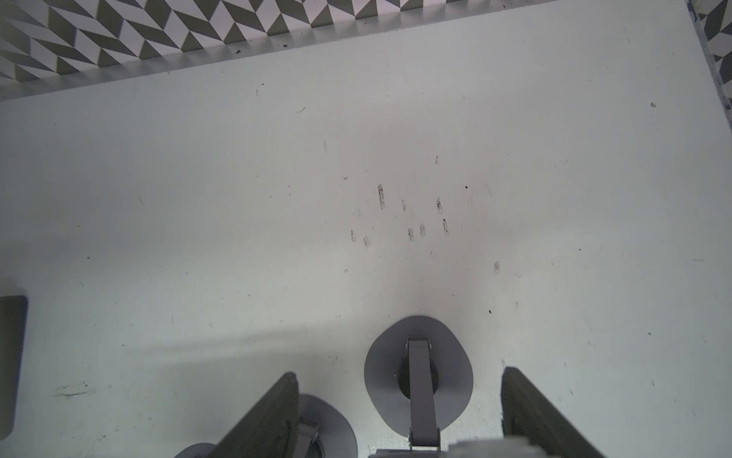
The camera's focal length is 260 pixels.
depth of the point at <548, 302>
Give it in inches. 7.6
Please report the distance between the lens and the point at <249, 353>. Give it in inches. 8.9
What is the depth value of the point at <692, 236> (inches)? 7.3
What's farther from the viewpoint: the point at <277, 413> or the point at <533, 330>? point at <533, 330>
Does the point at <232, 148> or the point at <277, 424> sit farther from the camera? point at <232, 148>
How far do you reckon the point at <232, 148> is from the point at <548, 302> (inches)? 12.4
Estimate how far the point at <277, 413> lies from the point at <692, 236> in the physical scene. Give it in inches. 12.4
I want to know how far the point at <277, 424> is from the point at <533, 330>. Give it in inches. 7.8
